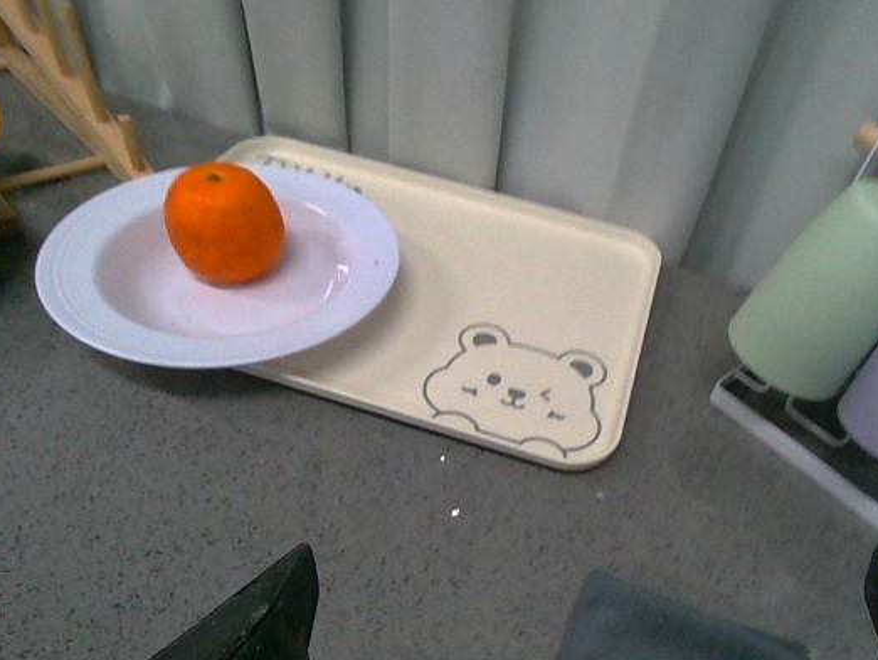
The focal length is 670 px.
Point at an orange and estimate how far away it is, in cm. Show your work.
Position in the image: (221, 211)
Edge pixels: (223, 162), (223, 283)
Span in the image = 283 − 162 = 121 px
Real span ≈ 7.8 cm
Depth = focal length × real span ÷ span in the image = 670 × 7.8 ÷ 121 = 43.2 cm
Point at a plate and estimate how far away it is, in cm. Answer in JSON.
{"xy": [115, 285], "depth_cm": 43.1}
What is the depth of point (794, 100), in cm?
48.4
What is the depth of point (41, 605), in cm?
30.7
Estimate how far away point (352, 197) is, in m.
0.510
